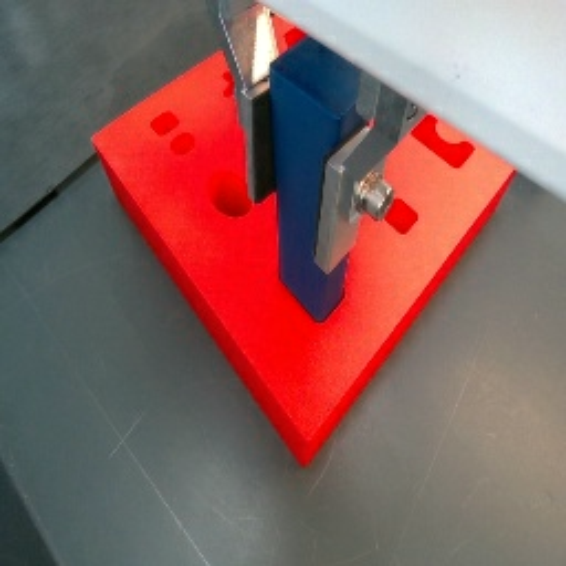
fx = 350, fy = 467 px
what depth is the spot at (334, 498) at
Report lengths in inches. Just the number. 8.0
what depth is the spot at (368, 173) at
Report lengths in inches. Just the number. 4.4
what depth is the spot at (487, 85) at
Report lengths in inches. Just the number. 2.4
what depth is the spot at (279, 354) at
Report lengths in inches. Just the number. 7.4
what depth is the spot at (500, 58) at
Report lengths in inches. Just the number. 2.4
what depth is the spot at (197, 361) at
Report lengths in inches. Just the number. 9.4
